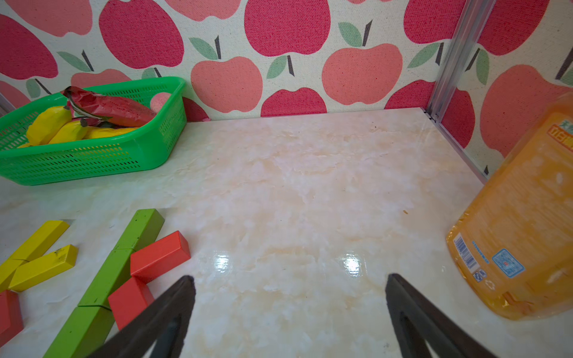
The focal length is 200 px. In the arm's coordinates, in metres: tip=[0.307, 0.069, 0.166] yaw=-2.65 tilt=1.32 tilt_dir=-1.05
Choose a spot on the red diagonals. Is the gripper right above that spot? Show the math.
Red diagonals: at (159, 252)
Going straight down, the gripper lands at: (302, 357)
Offset right in the picture ≈ -0.179 m
Offset up in the picture ≈ 0.092 m
Picture right, in the arm's axes = (cos(yaw), sin(yaw)) = (cos(-2.65), sin(-2.65)) = (-0.882, -0.472)
Picture up, in the arm's axes = (-sin(yaw), cos(yaw)) = (0.472, -0.882)
Move = offset right × picture right + offset up × picture up = -0.179 × (-0.882, -0.472) + 0.092 × (0.472, -0.882) = (0.201, 0.003) m
Goal = tip + move = (0.307, 0.069) + (0.201, 0.003) = (0.508, 0.072) m
Distance to move = √(0.201² + 0.003²) = 0.201 m
Lined up (within 0.02 m)? 0.201 ≥ 0.02, so no
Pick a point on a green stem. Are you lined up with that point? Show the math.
Green stem: at (115, 266)
Going straight down, the gripper lands at: (302, 357)
Offset right in the picture ≈ -0.230 m
Offset up in the picture ≈ 0.077 m
Picture right, in the arm's axes = (cos(yaw), sin(yaw)) = (cos(-2.65), sin(-2.65)) = (-0.882, -0.472)
Picture up, in the arm's axes = (-sin(yaw), cos(yaw)) = (0.472, -0.882)
Move = offset right × picture right + offset up × picture up = -0.230 × (-0.882, -0.472) + 0.077 × (0.472, -0.882) = (0.239, 0.041) m
Goal = tip + move = (0.307, 0.069) + (0.239, 0.041) = (0.546, 0.110) m
Distance to move = √(0.239² + 0.041²) = 0.242 m
Lined up (within 0.02 m)? 0.242 ≥ 0.02, so no
